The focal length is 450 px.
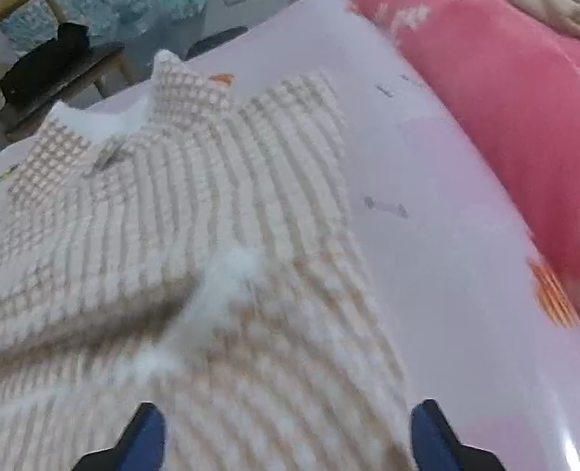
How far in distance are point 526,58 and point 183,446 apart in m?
0.347

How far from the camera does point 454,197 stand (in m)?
0.249

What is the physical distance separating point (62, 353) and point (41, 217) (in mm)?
166

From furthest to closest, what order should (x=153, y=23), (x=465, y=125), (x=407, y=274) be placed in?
(x=153, y=23)
(x=465, y=125)
(x=407, y=274)

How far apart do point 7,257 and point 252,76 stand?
31.1 cm

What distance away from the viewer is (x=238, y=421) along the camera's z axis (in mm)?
172

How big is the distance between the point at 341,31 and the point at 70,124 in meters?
0.308

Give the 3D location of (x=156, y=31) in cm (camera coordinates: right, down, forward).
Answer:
(-51.3, -81.8, 159.9)

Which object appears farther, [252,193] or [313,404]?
[252,193]

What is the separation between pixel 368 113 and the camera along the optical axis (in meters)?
0.328

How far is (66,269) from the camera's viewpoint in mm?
278

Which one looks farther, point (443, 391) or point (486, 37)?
point (486, 37)

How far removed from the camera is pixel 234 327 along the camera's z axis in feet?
0.647

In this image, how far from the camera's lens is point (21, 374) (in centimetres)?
23.9

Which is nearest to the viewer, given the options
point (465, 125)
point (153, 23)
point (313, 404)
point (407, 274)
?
point (313, 404)

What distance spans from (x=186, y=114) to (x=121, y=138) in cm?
8.2

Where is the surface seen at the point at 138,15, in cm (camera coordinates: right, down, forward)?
(-58.1, -87.9, 155.6)

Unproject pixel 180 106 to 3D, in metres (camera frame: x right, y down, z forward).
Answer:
(-0.099, -0.119, 0.394)

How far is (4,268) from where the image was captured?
32.2cm

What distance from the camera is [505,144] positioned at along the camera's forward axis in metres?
0.271

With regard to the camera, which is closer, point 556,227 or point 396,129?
point 556,227

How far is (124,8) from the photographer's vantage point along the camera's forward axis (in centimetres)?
152.9

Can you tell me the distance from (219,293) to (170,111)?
256 millimetres
